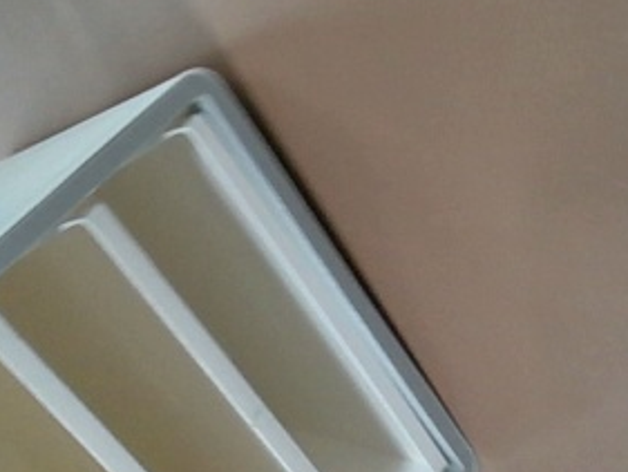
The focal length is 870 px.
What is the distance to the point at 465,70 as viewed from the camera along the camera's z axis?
32.1cm

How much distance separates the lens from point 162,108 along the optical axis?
1.292 ft

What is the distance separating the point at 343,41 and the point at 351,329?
0.167 meters

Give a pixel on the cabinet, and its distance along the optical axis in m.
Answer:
(103, 457), 0.374 m

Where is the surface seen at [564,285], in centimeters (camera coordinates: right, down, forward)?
(10.2, 2.1, 35.8)

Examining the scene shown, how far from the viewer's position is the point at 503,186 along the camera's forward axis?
0.346 metres

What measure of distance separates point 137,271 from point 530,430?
0.218 metres

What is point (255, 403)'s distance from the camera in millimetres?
425

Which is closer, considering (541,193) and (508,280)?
(541,193)

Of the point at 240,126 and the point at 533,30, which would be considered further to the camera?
the point at 240,126

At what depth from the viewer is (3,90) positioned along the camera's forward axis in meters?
0.615

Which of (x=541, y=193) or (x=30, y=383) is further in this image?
(x=30, y=383)

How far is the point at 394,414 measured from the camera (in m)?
0.482

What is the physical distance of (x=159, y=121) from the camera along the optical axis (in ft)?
1.289

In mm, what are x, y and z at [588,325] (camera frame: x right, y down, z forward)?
(115, 38, 363)

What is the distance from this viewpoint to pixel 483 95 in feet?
1.056

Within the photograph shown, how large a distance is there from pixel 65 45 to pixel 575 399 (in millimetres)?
341

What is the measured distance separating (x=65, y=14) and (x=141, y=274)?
0.583 ft
